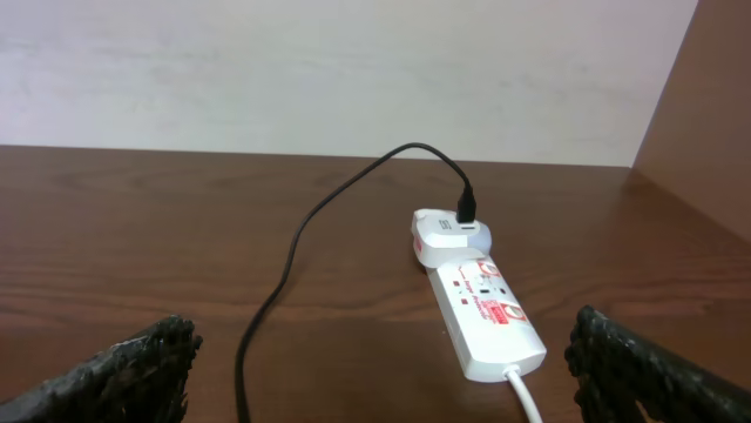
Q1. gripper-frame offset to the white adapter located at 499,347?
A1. 9.2 cm right, 13.4 cm down and 13.9 cm forward

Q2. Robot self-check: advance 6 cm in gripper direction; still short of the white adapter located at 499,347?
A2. yes

